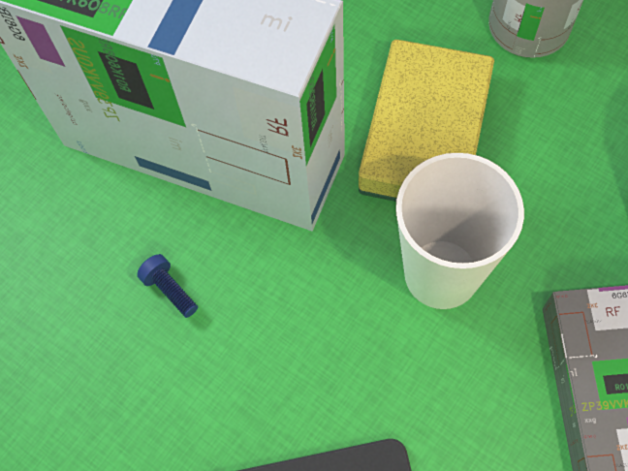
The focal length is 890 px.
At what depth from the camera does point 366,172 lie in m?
0.60

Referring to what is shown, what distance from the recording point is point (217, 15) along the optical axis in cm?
47.5

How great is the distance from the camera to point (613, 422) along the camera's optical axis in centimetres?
52.7

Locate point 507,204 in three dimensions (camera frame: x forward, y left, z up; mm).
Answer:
(522, -114, 18)

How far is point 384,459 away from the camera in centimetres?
55.0

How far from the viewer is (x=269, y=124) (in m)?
0.49

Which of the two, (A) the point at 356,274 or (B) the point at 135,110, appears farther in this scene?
(A) the point at 356,274

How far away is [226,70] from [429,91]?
8.17 inches

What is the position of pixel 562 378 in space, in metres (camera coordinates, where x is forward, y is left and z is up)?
(0.556, -0.155, -0.089)

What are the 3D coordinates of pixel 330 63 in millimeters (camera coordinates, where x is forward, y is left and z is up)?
(499, -10, 97)

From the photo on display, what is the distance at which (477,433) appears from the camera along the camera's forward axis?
1.844 ft

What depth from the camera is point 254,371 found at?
583 mm

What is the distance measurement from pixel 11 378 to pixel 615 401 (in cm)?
38.6

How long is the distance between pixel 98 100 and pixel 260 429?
0.23 metres

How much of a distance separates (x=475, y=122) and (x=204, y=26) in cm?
22.4

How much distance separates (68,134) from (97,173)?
3.6 centimetres

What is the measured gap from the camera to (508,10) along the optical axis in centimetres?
62.7

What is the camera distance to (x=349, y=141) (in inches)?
25.42

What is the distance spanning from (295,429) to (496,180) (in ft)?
0.66
